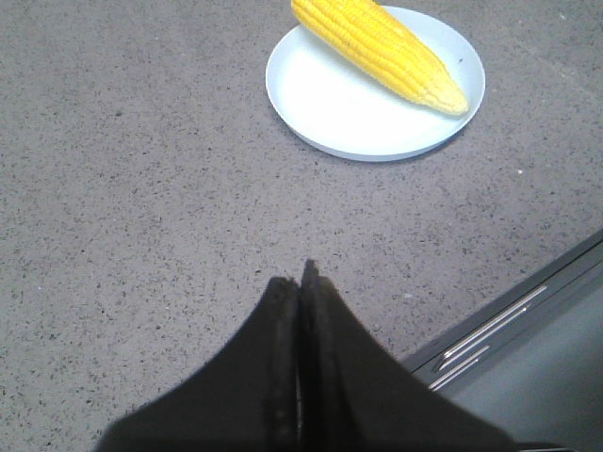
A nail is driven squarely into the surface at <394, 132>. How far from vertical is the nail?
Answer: About 1°.
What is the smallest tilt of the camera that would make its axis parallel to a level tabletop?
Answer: About 59°.
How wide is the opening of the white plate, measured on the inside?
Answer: About 175 mm.
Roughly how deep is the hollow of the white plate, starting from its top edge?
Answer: About 16 mm.
